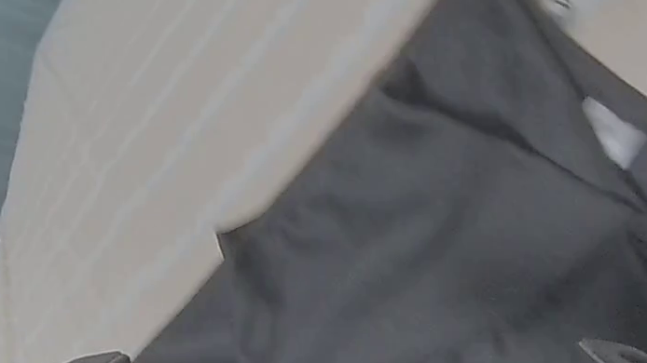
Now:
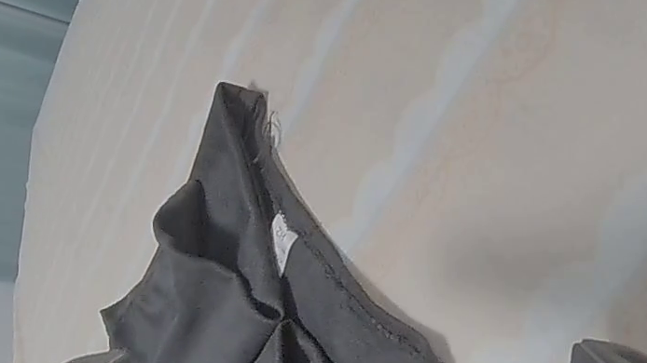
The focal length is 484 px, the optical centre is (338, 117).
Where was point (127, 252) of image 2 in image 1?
[218, 171]
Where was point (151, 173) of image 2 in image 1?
[272, 72]
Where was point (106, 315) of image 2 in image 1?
[227, 238]
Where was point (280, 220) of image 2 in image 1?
[596, 105]
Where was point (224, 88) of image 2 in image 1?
out of view
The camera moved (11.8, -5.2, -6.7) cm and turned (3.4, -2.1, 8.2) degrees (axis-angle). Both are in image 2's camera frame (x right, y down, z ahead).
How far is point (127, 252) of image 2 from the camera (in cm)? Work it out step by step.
Match in image 1: (218, 171)
Lens distortion: too large to triangulate
Depth ≈ 37.7 cm
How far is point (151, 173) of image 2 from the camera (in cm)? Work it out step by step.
Match in image 1: (272, 72)
Lens distortion: too large to triangulate
Depth ≈ 36.5 cm
